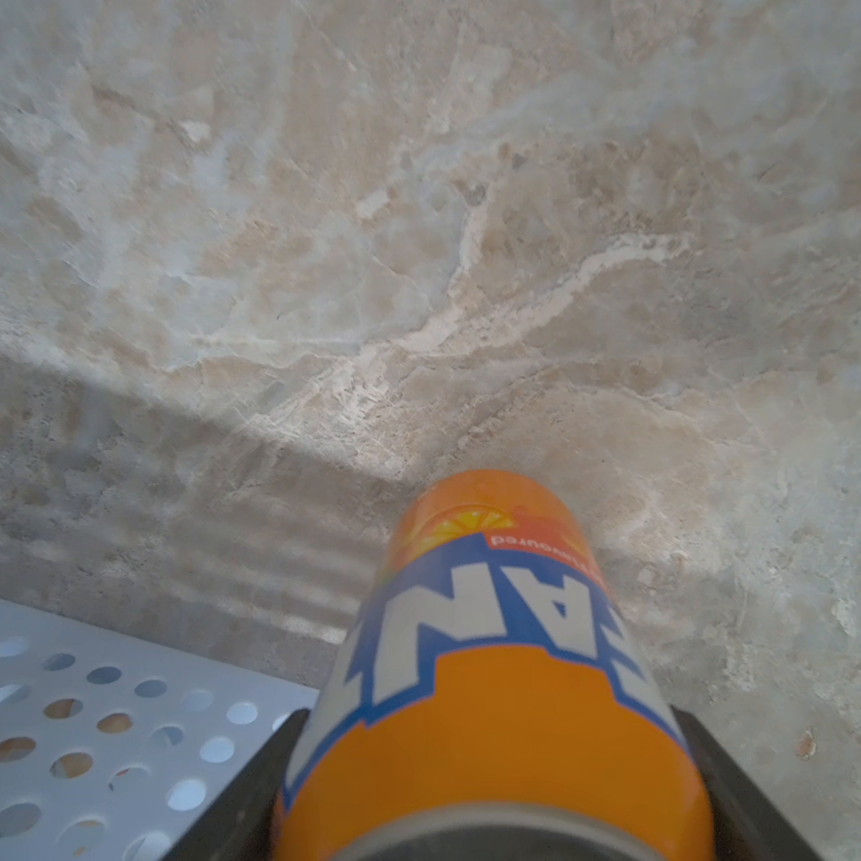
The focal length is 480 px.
Right now, the orange can is 4cm from the gripper tips.
